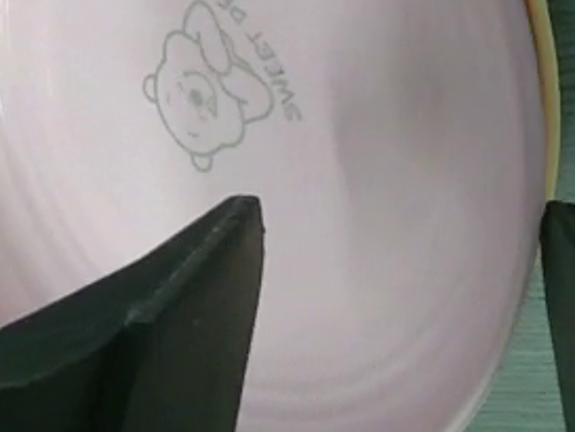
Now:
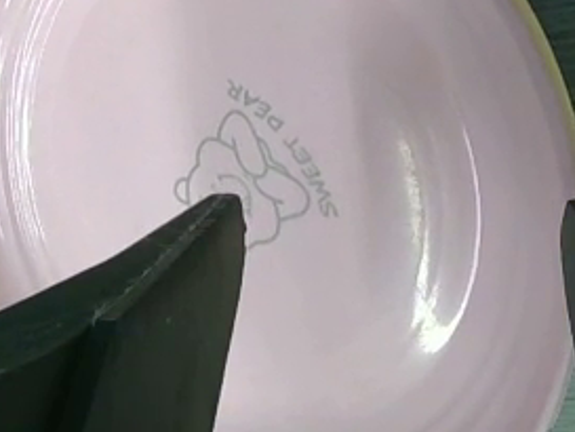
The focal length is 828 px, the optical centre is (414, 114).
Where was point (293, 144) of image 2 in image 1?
[256, 38]
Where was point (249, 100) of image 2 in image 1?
out of view
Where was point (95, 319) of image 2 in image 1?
on the gripper
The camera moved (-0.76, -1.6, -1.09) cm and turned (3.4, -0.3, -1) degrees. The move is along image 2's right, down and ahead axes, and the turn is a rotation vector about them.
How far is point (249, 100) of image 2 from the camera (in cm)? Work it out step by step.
In image 1: out of view, so can't triangulate
Depth by eye ≈ 21.9 cm
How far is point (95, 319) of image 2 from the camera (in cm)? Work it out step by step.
In image 1: it moves with the camera, so can't triangulate
Depth by eye ≈ 8.7 cm
